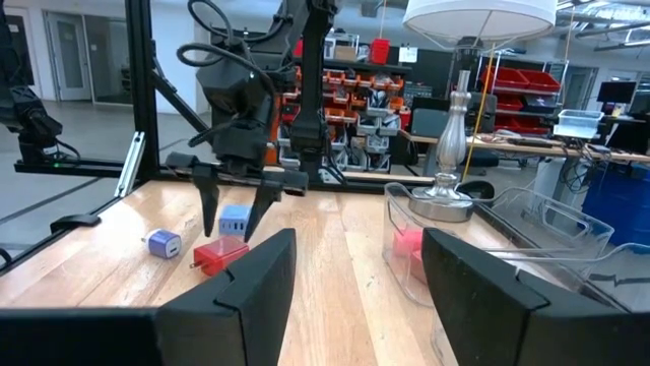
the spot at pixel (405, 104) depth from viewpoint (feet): 8.1
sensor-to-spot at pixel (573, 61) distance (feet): 14.2
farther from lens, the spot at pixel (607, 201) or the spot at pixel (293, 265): spot at pixel (607, 201)
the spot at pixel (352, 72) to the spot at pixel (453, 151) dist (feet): 5.7
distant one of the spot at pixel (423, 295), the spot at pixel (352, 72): spot at pixel (352, 72)
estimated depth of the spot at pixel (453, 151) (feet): 2.1
